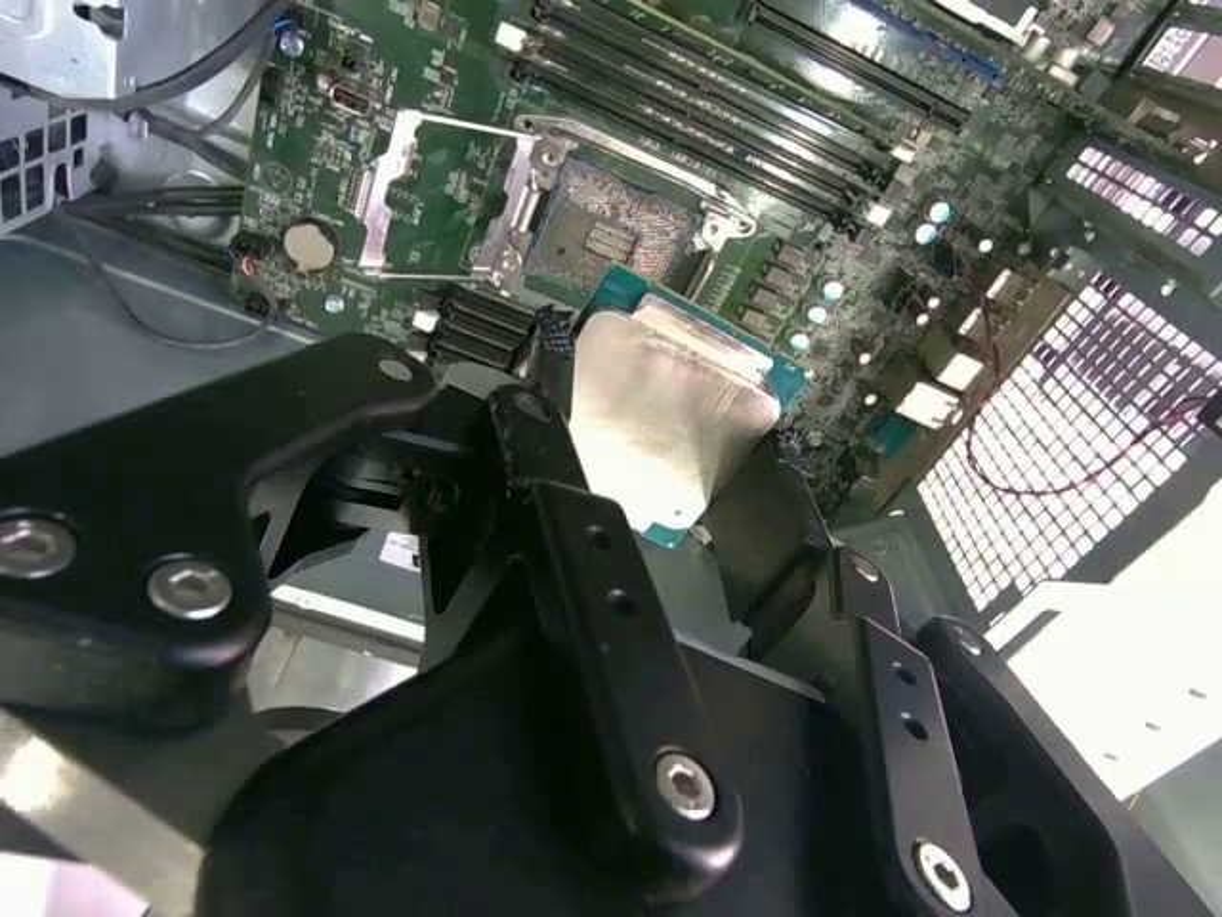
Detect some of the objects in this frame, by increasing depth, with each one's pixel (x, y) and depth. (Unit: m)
1. black cable: [220, 62], 0.233 m
2. black RAM slot: [829, 52], 0.265 m
3. black RAM slot: [804, 127], 0.282 m
4. black RAM slot: [739, 136], 0.285 m
5. green motherboard: [837, 182], 0.292 m
6. black cable: [167, 128], 0.302 m

